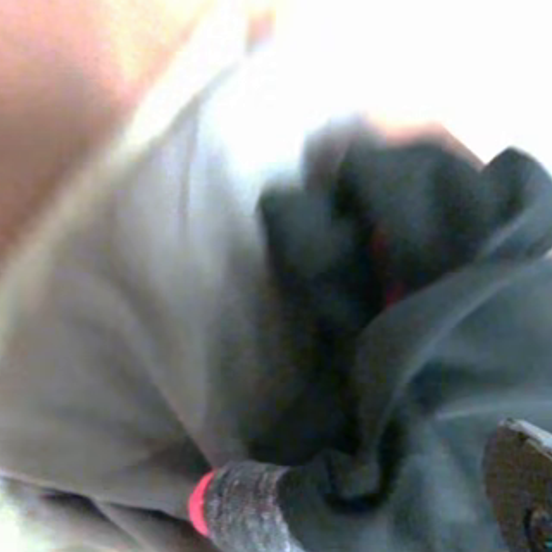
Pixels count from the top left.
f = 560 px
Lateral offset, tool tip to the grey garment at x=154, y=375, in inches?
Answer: Best guess: 1.1in to the left.
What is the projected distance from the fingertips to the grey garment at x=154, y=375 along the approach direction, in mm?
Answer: 115mm in the pointing direction.
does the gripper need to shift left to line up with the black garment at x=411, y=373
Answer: no
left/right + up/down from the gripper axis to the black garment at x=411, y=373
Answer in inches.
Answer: The gripper should go 2.3in to the right and 1.5in down.
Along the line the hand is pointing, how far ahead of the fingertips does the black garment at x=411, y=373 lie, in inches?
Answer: About 2.8in.
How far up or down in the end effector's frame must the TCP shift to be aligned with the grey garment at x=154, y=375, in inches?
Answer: The TCP, moving up or down in the tool frame to center on the grey garment at x=154, y=375, needs to go 3.0in down.
